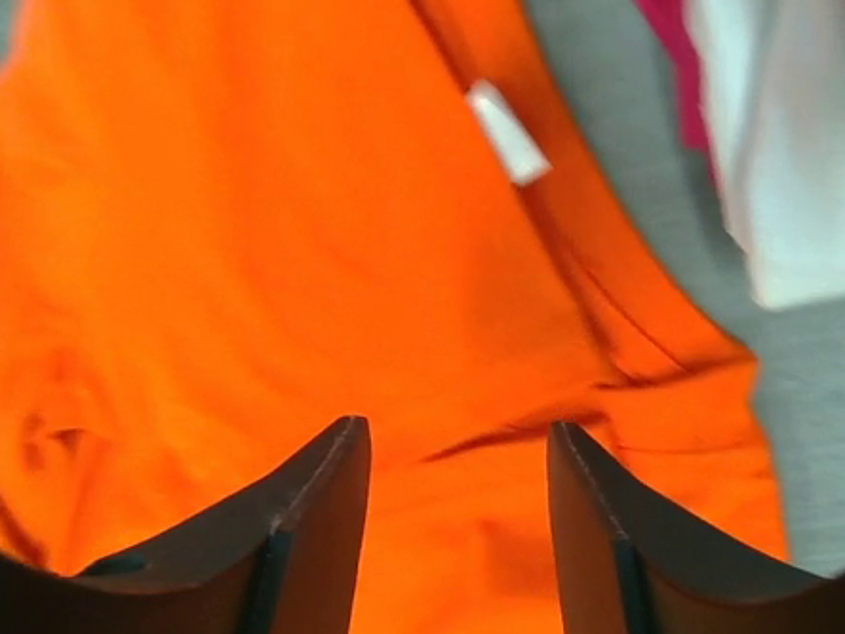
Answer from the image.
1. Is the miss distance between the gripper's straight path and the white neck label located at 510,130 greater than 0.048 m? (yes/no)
No
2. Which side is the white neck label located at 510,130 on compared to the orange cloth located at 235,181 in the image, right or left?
Right
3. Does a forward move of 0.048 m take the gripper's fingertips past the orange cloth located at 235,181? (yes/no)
No
